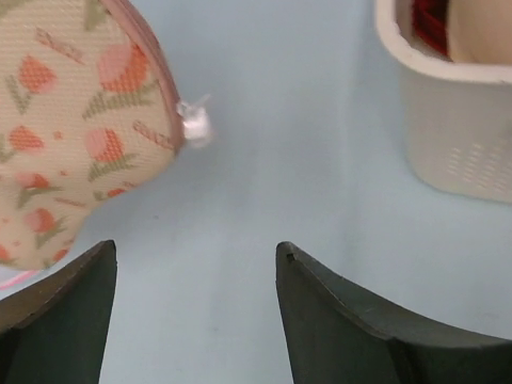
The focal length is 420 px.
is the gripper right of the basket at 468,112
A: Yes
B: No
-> B
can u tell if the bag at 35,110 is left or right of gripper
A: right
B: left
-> B
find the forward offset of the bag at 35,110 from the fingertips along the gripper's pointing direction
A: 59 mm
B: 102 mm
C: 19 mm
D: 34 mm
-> B
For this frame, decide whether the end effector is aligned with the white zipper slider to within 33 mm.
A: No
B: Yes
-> B
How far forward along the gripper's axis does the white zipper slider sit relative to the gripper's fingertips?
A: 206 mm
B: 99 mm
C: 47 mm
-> B
